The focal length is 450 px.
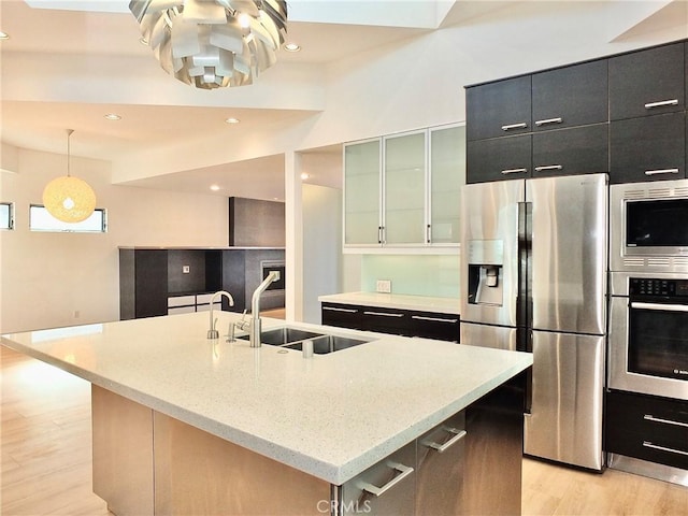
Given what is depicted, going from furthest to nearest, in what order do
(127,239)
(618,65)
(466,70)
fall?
(127,239) > (466,70) > (618,65)

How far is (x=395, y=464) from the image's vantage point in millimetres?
1181

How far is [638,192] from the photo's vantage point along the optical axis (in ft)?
8.18

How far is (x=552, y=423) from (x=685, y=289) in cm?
107

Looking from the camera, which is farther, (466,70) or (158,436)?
(466,70)

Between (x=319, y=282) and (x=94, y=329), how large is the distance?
4540mm

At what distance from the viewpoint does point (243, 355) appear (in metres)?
1.87

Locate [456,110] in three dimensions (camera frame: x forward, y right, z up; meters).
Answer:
(3.64, 0.91, 1.20)

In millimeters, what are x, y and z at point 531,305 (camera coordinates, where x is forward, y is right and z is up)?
(2797, 1171, -299)

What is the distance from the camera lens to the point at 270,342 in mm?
2426

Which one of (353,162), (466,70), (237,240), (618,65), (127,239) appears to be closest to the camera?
(618,65)

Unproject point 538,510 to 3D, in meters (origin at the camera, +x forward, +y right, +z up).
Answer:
(2.28, 0.99, -1.28)

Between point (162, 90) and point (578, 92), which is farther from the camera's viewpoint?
point (162, 90)

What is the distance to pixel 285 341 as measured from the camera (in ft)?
8.10

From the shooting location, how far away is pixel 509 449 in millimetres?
1820

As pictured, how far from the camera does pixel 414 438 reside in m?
1.14

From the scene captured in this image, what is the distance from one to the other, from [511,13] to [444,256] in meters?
1.96

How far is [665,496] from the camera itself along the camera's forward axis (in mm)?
2381

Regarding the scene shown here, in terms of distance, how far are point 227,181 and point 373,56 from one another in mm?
3639

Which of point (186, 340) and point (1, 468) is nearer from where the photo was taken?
point (186, 340)

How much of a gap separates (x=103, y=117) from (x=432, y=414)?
16.4 feet

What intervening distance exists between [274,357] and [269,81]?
133 inches

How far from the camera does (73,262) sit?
23.1ft
